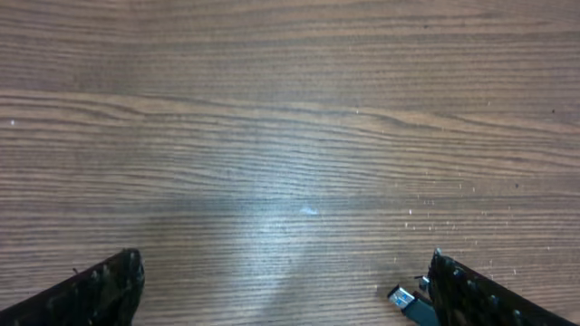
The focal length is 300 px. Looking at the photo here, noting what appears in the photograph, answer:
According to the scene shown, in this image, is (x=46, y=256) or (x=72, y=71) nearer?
(x=46, y=256)

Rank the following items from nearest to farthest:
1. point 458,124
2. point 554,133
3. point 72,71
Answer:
point 72,71, point 458,124, point 554,133

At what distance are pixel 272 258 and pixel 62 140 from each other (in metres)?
0.153

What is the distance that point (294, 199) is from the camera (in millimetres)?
206

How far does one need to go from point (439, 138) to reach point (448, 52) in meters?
0.090

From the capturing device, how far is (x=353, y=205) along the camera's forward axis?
215 mm

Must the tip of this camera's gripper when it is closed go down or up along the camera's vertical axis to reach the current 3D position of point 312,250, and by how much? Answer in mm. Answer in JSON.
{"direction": "down", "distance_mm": 25}

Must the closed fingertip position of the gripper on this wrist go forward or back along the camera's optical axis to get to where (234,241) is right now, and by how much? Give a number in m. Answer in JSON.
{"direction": "forward", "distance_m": 0.095}

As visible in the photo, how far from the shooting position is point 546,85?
29.3cm

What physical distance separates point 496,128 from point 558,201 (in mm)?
83

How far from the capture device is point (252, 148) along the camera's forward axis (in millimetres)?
209

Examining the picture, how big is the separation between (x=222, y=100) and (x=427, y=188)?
0.563 feet

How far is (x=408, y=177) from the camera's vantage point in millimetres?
230

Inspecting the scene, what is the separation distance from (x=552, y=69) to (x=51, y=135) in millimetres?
444

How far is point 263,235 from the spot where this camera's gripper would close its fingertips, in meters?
0.103

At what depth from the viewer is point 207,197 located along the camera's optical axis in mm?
194

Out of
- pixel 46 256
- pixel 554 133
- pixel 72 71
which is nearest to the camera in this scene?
pixel 46 256

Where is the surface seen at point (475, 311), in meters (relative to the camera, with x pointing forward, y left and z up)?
(0.073, -0.046, -0.037)

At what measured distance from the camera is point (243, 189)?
0.200 metres

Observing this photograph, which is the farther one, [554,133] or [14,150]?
[554,133]

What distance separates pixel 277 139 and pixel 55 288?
0.162m

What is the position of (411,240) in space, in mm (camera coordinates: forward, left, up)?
(217, -90, -57)

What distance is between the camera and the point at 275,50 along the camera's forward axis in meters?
0.235

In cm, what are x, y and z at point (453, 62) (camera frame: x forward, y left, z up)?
(27.3, -15.2, 9.5)

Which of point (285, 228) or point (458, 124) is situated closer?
point (285, 228)

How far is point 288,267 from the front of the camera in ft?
0.634

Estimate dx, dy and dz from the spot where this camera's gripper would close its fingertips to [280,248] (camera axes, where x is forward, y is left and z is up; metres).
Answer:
(0.100, 0.006, -0.023)
